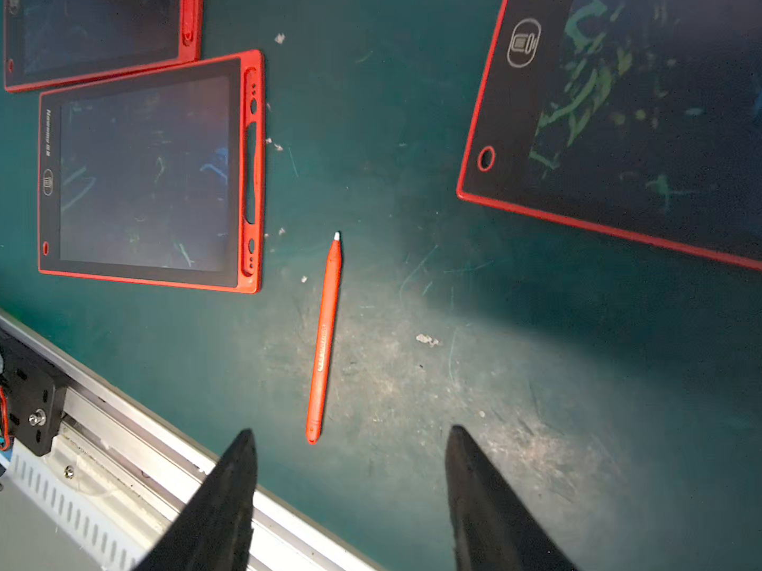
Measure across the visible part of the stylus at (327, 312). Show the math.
Actual size: about 12.1 cm
Edges: (312, 443), (337, 232)
Size in the image = sqrt((337 - 312)^2 + (443 - 232)^2) = 212 px
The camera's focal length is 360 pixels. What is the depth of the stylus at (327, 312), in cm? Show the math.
Distance = focal length * actual size / size in the image = 360 * 12.1 / 212 = 20.5 cm
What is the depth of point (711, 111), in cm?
15.0
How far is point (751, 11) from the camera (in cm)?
14.5
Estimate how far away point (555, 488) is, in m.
0.172
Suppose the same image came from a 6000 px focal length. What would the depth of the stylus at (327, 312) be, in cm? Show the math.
Distance = focal length * actual size / size in the image = 6000 * 12.1 / 212 = 342.5 cm
